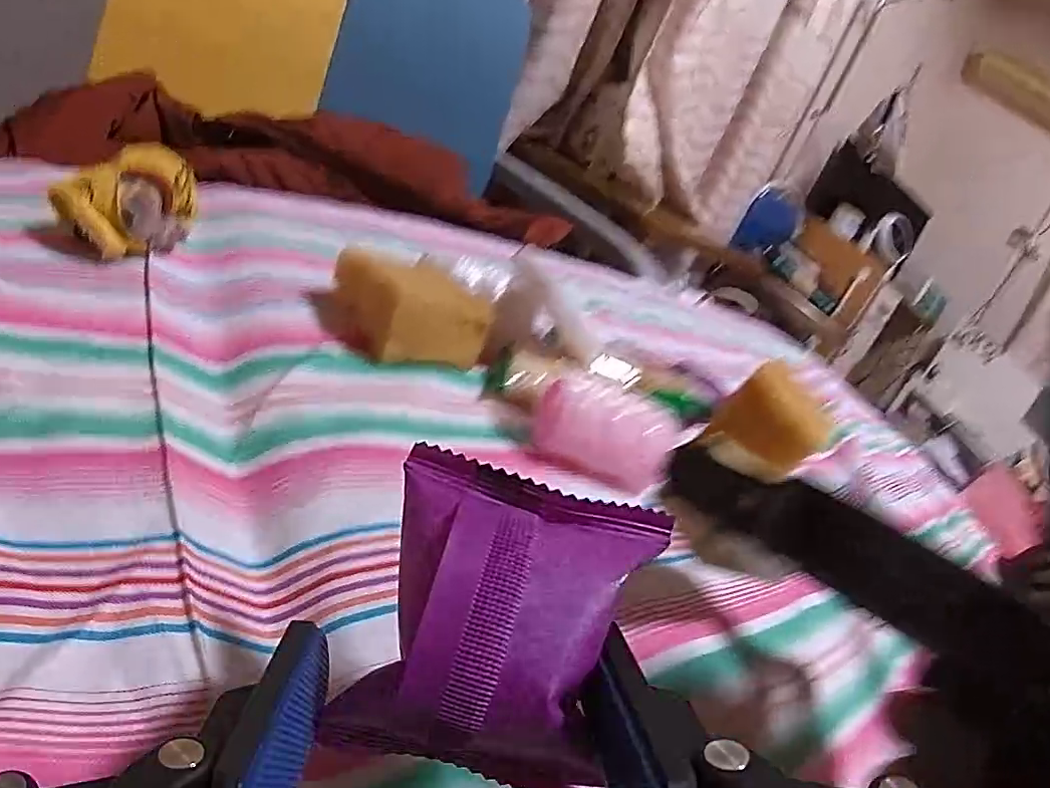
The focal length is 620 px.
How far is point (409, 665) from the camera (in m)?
0.097
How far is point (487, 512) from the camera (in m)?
0.101
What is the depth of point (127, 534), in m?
0.154
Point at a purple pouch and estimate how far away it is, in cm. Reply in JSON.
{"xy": [512, 573], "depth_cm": 10.0}
